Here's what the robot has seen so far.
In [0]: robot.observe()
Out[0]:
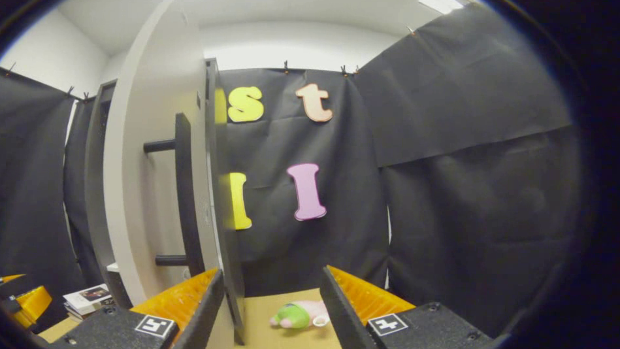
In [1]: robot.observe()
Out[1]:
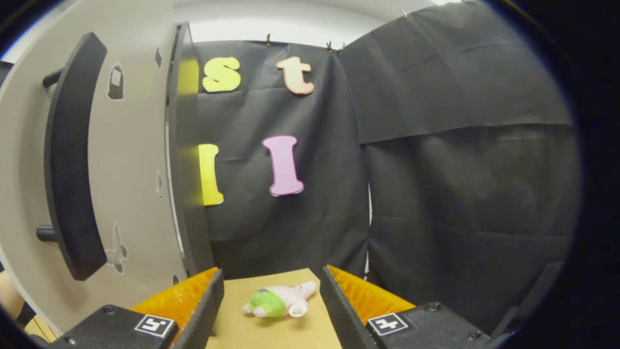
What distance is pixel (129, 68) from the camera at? Approximately 14.9 cm
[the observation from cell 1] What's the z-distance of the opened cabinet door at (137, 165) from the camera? Approximately 19.6 cm
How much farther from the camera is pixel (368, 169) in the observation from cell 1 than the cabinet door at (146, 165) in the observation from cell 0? 94.5 cm
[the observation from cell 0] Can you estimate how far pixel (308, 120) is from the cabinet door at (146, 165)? Approximately 107.3 cm
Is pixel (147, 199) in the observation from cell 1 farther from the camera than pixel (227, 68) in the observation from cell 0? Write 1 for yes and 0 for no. 0
